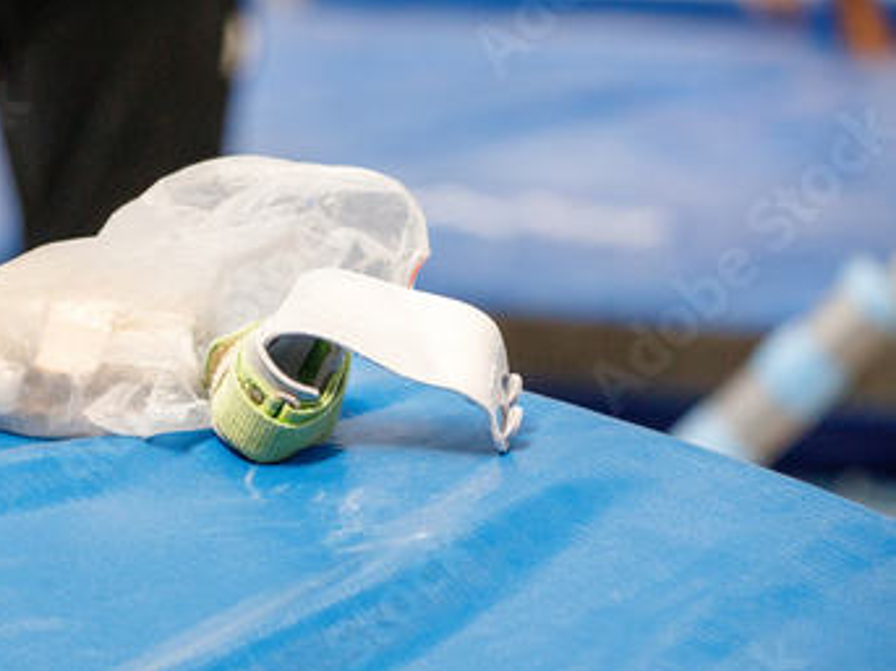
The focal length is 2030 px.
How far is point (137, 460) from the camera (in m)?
1.00
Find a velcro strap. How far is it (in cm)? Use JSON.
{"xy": [317, 351], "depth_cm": 101.3}
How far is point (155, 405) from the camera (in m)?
1.02
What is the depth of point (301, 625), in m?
0.87
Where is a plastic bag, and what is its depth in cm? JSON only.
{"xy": [150, 298], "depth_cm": 105.2}
